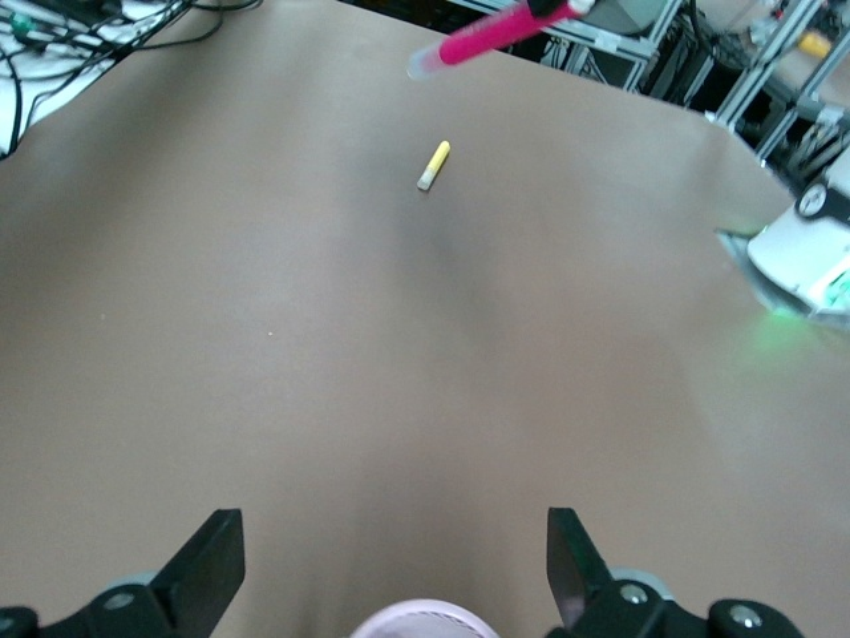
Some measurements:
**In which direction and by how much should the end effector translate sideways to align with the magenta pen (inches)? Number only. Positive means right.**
+3.2

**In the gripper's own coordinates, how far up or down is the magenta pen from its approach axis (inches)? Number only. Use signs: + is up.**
+11.4

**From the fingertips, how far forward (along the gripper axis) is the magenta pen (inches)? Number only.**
11.4

